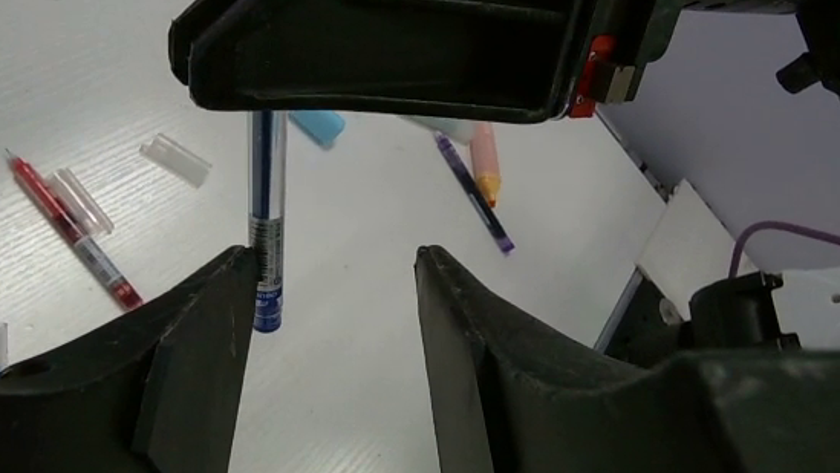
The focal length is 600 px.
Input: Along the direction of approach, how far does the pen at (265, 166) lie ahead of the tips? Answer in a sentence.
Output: The forward distance from the fingertips along the tool axis to the pen at (265, 166) is 0.9 cm.
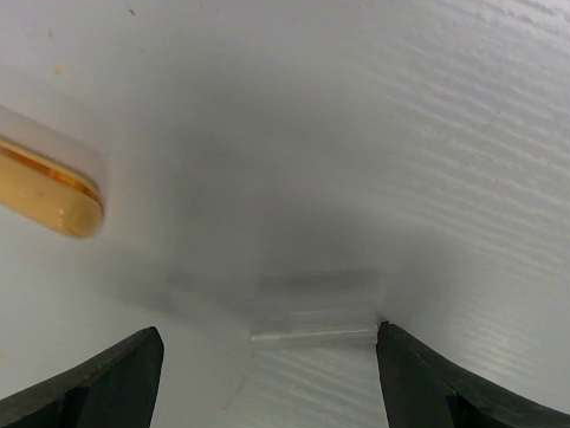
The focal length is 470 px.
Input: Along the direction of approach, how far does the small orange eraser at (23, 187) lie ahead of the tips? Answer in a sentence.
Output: The forward distance from the fingertips along the tool axis to the small orange eraser at (23, 187) is 2.7 cm.
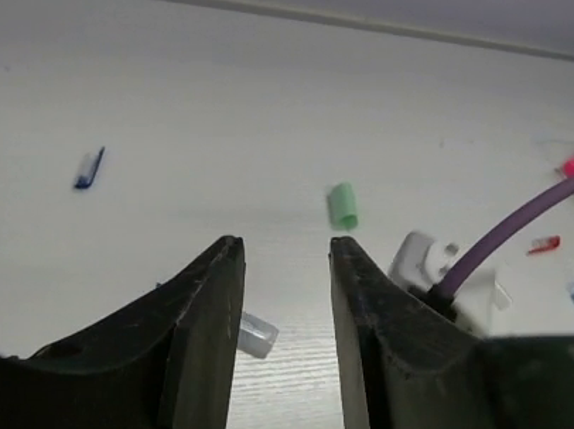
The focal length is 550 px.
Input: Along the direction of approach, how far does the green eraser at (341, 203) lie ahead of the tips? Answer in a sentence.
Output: The forward distance from the fingertips along the tool axis to the green eraser at (341, 203) is 23.4 cm.
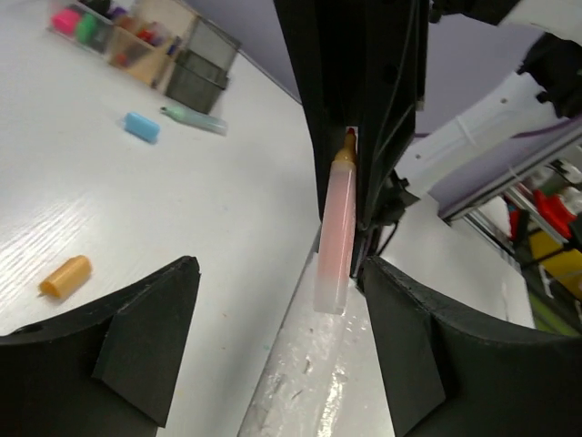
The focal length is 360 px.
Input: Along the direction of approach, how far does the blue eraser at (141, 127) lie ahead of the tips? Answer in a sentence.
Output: The forward distance from the fingertips along the tool axis to the blue eraser at (141, 127) is 31.2 cm.
